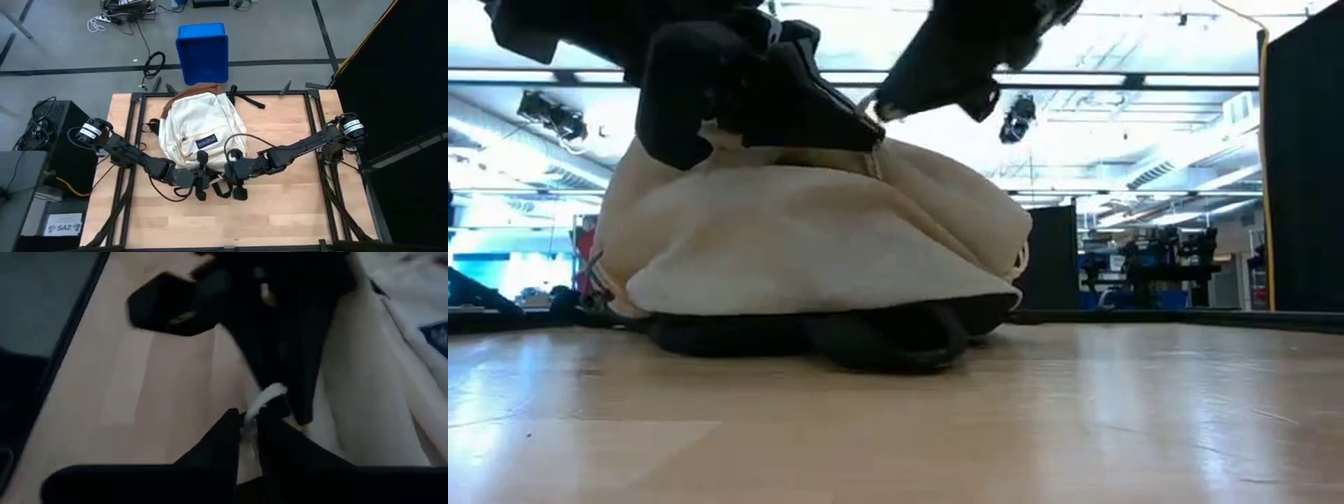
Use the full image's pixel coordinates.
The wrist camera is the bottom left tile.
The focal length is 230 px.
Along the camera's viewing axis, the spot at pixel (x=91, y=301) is 13.9 inches out.
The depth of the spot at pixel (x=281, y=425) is 3.3 inches.
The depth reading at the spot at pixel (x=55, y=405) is 10.8 inches.
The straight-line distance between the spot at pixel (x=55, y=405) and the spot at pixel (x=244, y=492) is 9.7 inches.
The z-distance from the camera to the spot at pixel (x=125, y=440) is 9.9 inches.
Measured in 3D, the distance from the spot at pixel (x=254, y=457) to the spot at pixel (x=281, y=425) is 6.5 inches.
